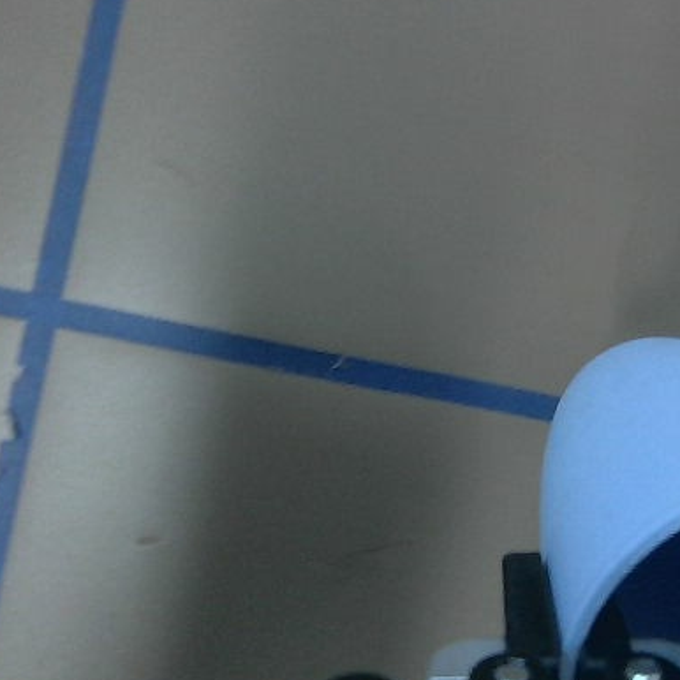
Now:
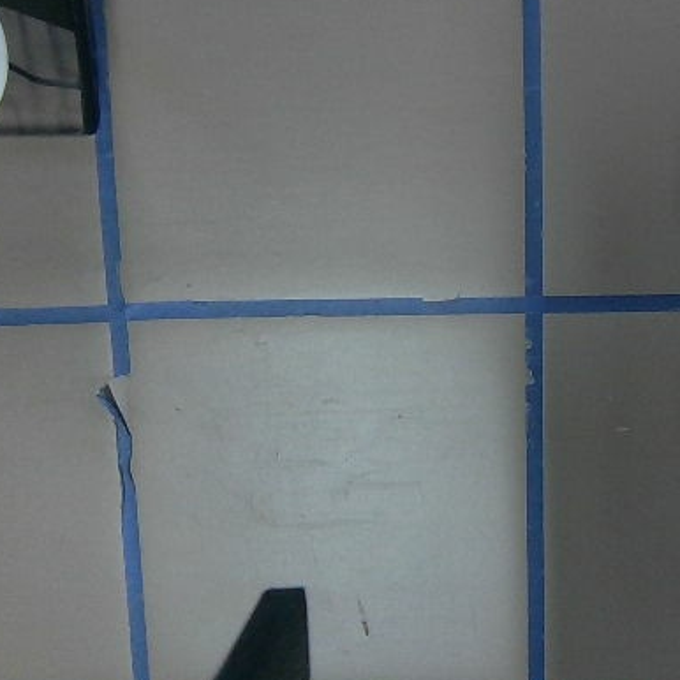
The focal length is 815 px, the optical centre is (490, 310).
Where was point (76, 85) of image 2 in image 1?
out of view
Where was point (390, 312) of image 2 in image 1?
out of view
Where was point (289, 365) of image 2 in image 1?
out of view
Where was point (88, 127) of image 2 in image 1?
out of view
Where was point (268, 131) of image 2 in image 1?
out of view
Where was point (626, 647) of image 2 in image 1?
out of view
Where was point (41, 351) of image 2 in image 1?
out of view
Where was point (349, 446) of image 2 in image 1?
out of view
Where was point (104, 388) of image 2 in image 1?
out of view
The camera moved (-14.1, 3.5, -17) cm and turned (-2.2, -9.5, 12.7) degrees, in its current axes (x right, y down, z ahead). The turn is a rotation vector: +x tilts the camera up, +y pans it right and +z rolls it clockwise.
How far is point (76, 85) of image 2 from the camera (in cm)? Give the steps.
Match in image 1: out of view, so can't triangulate
Estimated depth ≈ 44.7 cm
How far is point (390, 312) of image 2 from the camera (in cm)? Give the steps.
Match in image 1: out of view, so can't triangulate
Estimated depth ≈ 46.8 cm
